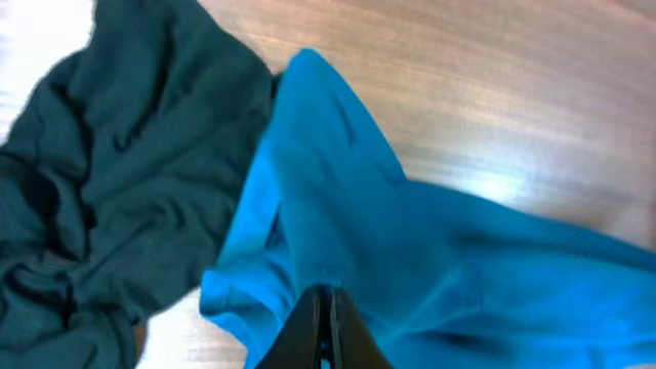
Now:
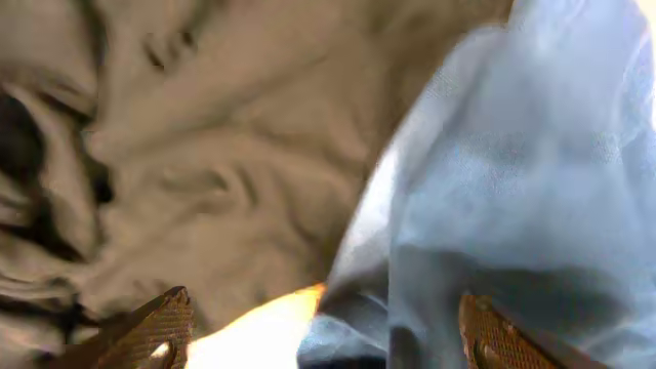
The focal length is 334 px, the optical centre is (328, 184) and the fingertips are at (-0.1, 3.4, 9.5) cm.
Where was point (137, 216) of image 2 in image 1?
[111, 233]
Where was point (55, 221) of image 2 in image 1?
[62, 240]
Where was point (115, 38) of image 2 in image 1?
[96, 138]
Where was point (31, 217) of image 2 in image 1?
[48, 239]
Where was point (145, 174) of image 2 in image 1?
[115, 209]
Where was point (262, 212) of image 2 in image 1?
[186, 224]
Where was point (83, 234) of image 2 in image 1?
[78, 245]
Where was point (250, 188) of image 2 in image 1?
[178, 210]
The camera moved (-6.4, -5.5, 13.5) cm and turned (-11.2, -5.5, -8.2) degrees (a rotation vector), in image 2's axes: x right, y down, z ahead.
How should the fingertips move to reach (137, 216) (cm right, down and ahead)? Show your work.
Match in image 1: (111, 233)
Lens distortion: small
Corrected for the turn = (111, 233) rotated by (11.2, 5.5, 8.2) degrees = (154, 139)
Shift in y = 139 - 216 = -77 px
Pixels from centre = 139 - 184 = -45 px
Depth = (focal length * move down - pixels from centre * move ahead) / shift = (334 * (-5.5) - (-45) * 13.5) / (-77) = (-1837 - (-607.5)) / (-77) = -1229.5 / (-77) = 16.0 cm
Right of the camera = (x - centre x) * depth / focal length = (137 - 328) * 16.0 / 334 = -9.1 cm
Down from the camera = (y - centre y) * depth / focal length = (216 - 184) * 16.0 / 334 = 1.5 cm
From the fingertips = (right, down, depth) - fingertips = (-9.1, 1.5, 16.0) - (-0.1, 3.4, 9.5) = (-9.0, -1.9, 6.5) cm
Would the fingertips close on that exact spot? no
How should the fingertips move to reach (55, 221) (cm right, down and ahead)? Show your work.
Match in image 1: (62, 240)
Lens distortion: small
Corrected for the turn = (62, 240) rotated by (11.2, 5.5, 8.2) degrees = (111, 139)
Shift in y = 139 - 221 = -82 px
Pixels from centre = 139 - 184 = -45 px
Depth = (focal length * move down - pixels from centre * move ahead) / shift = (334 * (-5.5) - (-45) * 13.5) / (-82) = (-1837 - (-607.5)) / (-82) = -1229.5 / (-82) = 15.0 cm
Right of the camera = (x - centre x) * depth / focal length = (55 - 328) * 15.0 / 334 = -12.3 cm
Down from the camera = (y - centre y) * depth / focal length = (221 - 184) * 15.0 / 334 = 1.7 cm
From the fingertips = (right, down, depth) - fingertips = (-12.3, 1.7, 15.0) - (-0.1, 3.4, 9.5) = (-12.2, -1.7, 5.5) cm
Would the fingertips close on that exact spot? no
